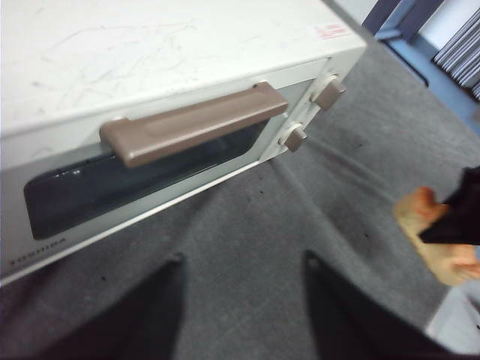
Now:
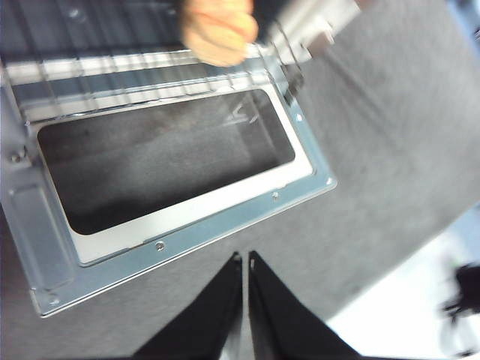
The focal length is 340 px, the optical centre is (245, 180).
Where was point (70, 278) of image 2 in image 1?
out of view
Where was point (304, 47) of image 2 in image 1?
[282, 143]
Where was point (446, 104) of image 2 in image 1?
[425, 150]
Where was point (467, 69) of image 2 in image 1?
[435, 111]
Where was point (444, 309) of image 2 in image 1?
out of view
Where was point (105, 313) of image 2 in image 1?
out of view
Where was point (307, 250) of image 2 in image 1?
hidden
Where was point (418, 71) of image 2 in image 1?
[391, 127]
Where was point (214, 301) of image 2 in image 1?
on the gripper
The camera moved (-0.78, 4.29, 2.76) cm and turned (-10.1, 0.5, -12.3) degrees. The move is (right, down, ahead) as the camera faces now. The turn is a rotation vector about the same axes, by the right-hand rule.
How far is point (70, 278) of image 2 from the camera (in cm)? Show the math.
In image 1: out of view, so can't triangulate
Estimated depth ≈ 22.3 cm
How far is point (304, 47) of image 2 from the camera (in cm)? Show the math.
In image 1: (282, 143)
Lens distortion: small
Without the rotation = (282, 143) rotated by (10.1, -0.5, 12.3) degrees = (294, 90)
Parallax in y = 90 − 47 = 43 px
Pixels from centre = 90 − 180 = -90 px
Depth = (focal length × move down − pixels from centre × move ahead) / parallax = (340 × 4.29 − (-90) × 2.76) / 43 = (1458.6 − (-248.4)) / 43 = 1707 / 43 = 39.7 cm
